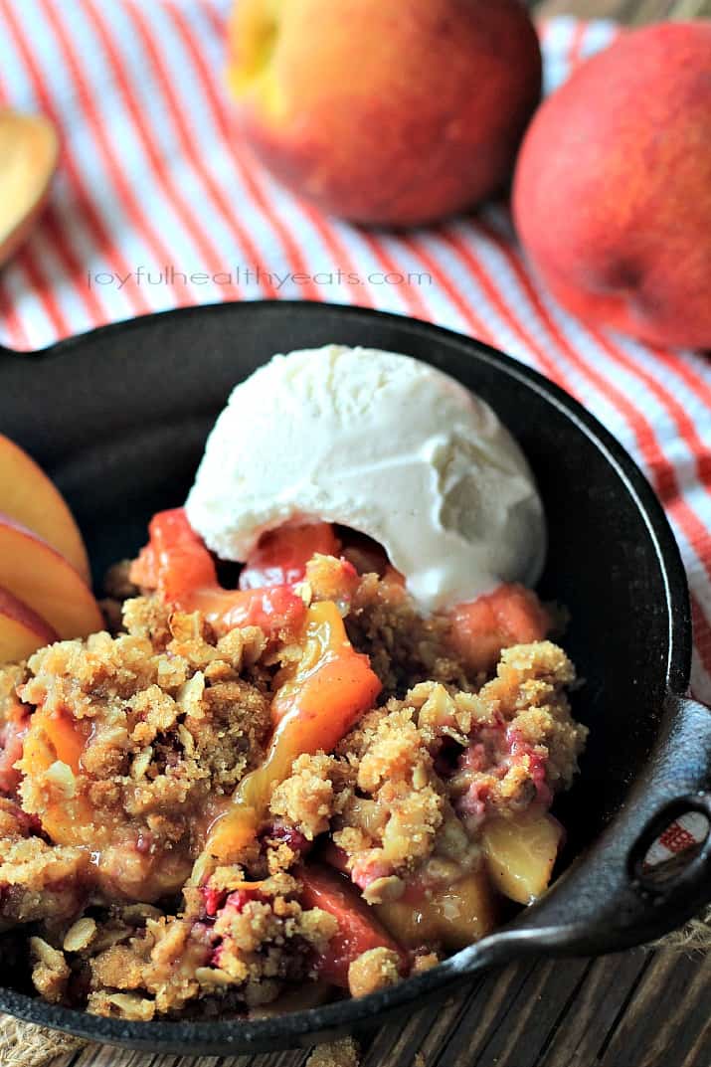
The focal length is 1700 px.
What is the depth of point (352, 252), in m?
0.440
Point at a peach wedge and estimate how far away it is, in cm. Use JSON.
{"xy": [521, 855], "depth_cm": 28.7}
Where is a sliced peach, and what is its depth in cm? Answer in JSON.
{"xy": [444, 915], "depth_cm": 28.4}
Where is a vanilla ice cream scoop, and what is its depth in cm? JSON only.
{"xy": [375, 469], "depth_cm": 33.3}
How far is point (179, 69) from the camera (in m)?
0.484
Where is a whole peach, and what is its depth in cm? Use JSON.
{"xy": [625, 187], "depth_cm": 37.6}
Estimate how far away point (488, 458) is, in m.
0.341
